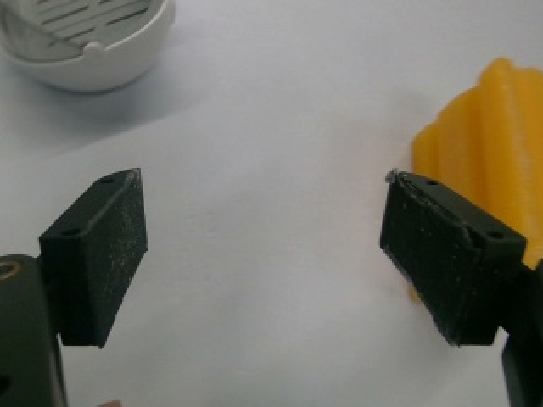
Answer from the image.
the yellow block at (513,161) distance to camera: 6 inches.
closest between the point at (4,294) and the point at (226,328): The point at (4,294).
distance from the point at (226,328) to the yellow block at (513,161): 5 inches.
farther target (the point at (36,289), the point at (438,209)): The point at (438,209).
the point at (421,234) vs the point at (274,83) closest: The point at (421,234).
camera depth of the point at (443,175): 8 inches.
